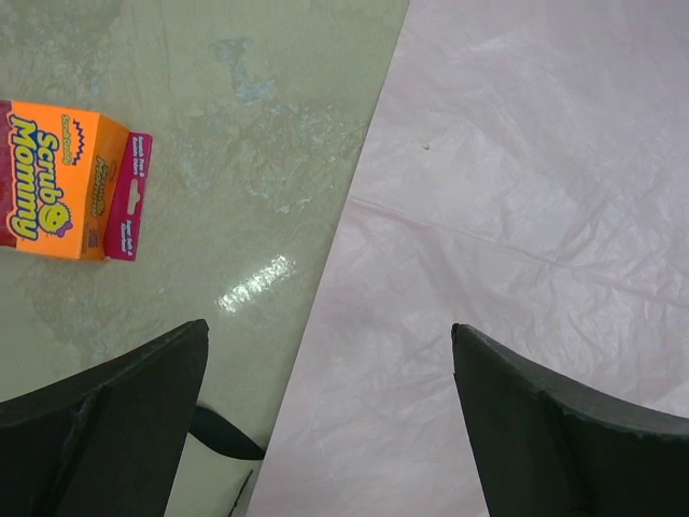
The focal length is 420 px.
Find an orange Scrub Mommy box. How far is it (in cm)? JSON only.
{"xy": [70, 183], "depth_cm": 28.6}
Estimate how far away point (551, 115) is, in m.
0.324
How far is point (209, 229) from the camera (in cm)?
32.6
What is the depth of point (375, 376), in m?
0.321
